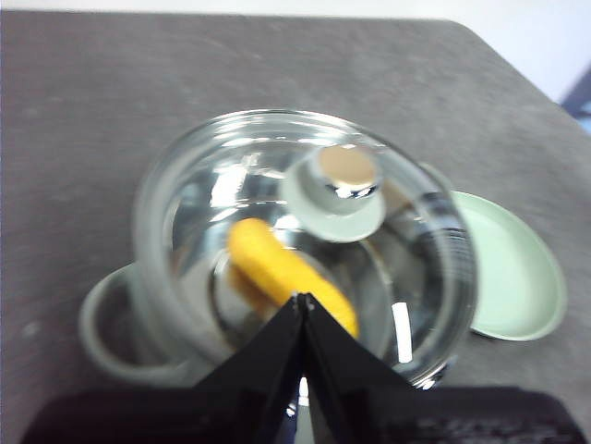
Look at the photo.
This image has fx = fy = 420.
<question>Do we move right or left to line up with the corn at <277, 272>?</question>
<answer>It's left for the corn at <277, 272>.</answer>
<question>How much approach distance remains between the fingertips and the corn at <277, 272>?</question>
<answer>Around 163mm forward.</answer>
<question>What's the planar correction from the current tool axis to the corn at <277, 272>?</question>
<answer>Shift 18mm left and 72mm down.</answer>
